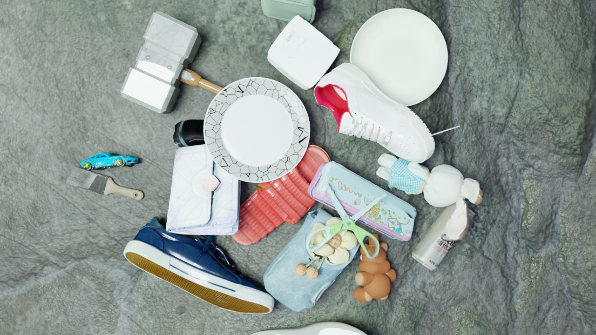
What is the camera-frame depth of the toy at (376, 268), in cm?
82.3
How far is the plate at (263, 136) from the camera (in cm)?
77.1
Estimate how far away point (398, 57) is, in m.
0.792
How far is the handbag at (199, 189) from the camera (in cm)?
77.4
